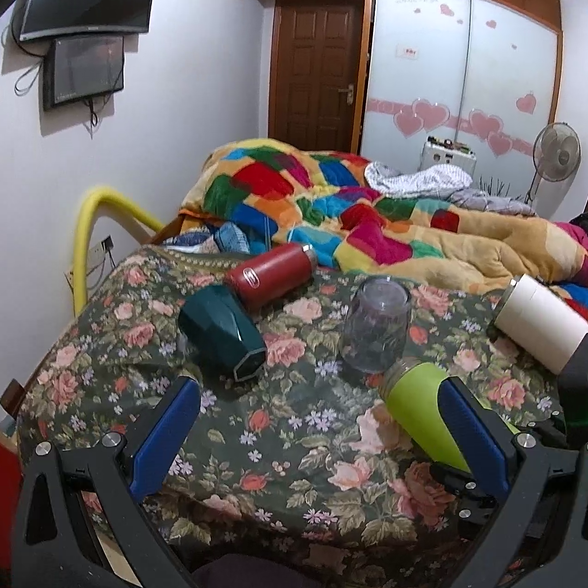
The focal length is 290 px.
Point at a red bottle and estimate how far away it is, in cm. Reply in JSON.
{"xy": [272, 278], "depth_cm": 34.1}
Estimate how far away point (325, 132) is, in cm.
244.5
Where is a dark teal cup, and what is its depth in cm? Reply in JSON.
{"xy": [224, 331], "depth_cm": 25.6}
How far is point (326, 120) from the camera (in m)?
2.37
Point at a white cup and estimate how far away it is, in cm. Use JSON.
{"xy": [543, 320], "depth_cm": 26.8}
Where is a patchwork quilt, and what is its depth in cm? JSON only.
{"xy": [365, 223], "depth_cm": 66.6}
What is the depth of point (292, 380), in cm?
28.8
